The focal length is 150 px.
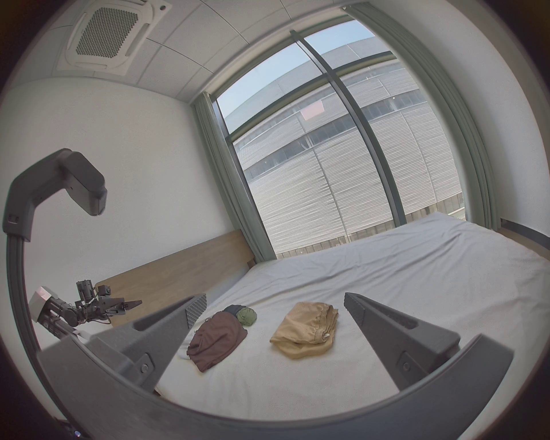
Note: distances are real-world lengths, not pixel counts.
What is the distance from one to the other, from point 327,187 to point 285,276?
93.6 centimetres

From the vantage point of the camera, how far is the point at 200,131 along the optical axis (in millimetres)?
1762

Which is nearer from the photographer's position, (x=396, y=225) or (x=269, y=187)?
(x=396, y=225)

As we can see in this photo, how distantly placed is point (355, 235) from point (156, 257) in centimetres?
177.0

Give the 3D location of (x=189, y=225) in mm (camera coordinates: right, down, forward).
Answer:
(-806, 51, 1291)

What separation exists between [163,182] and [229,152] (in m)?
0.84

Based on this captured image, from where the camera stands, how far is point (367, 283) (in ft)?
2.04

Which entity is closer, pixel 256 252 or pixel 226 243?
pixel 226 243

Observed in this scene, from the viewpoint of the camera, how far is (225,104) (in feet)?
5.84

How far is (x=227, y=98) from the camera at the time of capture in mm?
1748

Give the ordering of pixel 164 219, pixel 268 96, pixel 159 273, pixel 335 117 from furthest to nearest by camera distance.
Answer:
pixel 268 96
pixel 335 117
pixel 164 219
pixel 159 273

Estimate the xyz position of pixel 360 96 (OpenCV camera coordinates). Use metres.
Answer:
(0.825, -1.188, 1.045)

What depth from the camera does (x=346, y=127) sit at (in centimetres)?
124.0

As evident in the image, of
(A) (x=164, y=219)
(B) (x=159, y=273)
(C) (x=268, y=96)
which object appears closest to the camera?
(B) (x=159, y=273)

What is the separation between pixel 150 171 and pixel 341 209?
1.86 meters

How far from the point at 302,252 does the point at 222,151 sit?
1521 mm

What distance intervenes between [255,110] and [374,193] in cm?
166.4

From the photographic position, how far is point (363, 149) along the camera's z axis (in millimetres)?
1218

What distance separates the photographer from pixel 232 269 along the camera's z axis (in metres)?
1.44

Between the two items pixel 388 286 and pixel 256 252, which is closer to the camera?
pixel 388 286

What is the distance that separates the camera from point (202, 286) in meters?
1.10

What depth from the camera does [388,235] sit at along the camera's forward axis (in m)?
1.00

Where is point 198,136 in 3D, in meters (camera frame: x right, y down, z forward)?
(-1.049, -1.149, 1.735)
